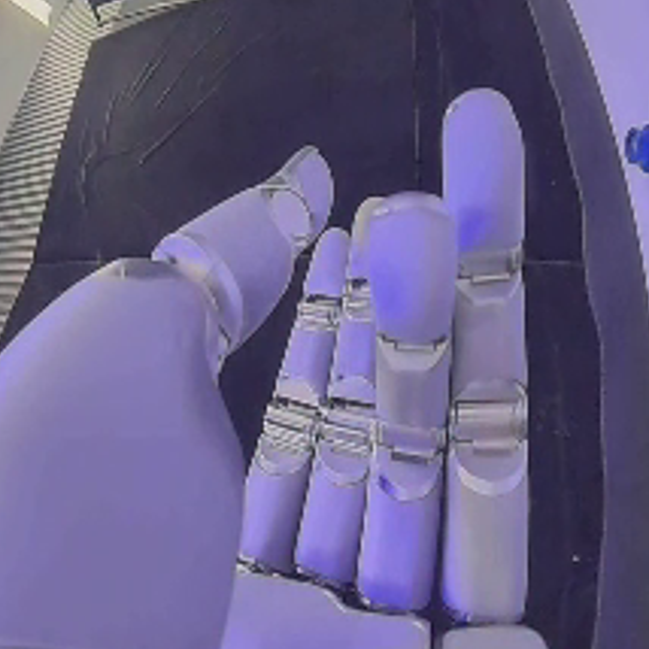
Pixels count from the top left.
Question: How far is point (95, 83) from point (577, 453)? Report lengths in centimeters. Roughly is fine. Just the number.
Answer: 148

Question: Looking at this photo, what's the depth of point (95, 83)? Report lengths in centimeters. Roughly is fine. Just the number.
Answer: 112

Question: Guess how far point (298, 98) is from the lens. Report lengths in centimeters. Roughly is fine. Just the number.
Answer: 89

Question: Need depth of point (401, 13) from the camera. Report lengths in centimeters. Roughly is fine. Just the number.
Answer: 91

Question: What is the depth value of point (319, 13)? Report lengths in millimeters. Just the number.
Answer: 966

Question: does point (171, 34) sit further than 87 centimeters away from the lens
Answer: Yes

